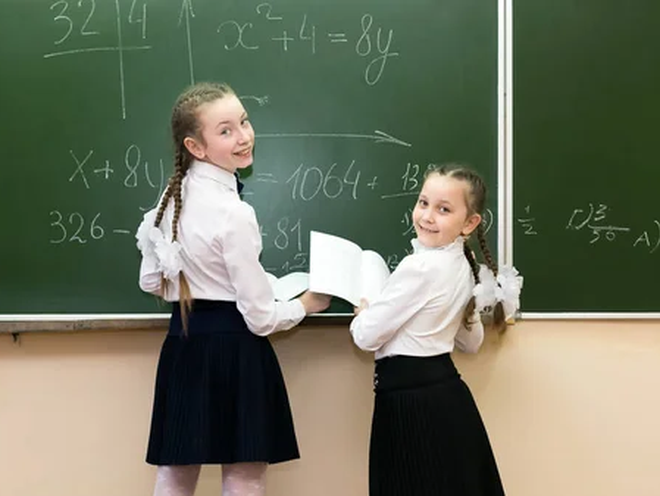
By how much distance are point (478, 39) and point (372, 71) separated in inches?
13.8

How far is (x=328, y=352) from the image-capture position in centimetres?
219

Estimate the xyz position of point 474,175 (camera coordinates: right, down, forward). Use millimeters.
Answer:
(390, -195, 1852)

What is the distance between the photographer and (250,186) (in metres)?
2.11

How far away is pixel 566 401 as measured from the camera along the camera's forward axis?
7.32ft

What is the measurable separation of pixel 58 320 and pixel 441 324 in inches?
46.1

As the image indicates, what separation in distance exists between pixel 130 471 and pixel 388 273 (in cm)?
105

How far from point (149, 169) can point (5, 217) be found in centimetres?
47

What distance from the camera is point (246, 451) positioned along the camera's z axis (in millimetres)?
1739

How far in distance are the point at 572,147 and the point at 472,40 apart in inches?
18.3

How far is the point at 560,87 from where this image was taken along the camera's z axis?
2.18 meters

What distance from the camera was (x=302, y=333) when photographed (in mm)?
2176

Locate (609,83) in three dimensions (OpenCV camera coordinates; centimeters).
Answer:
(89, -52, 219)

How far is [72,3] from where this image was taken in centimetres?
209

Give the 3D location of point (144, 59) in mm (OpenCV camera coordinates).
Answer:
(-579, -588, 2099)

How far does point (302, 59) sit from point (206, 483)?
1387 mm

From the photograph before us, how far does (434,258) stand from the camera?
1.79m

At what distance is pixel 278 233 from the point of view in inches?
83.3
